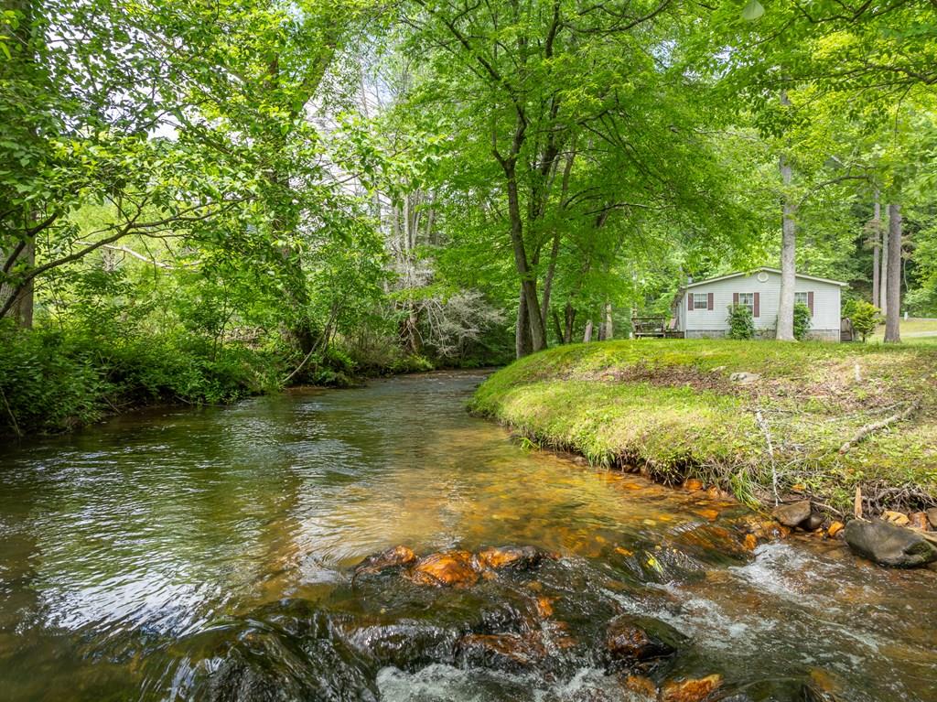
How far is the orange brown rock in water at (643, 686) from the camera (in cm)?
248.8
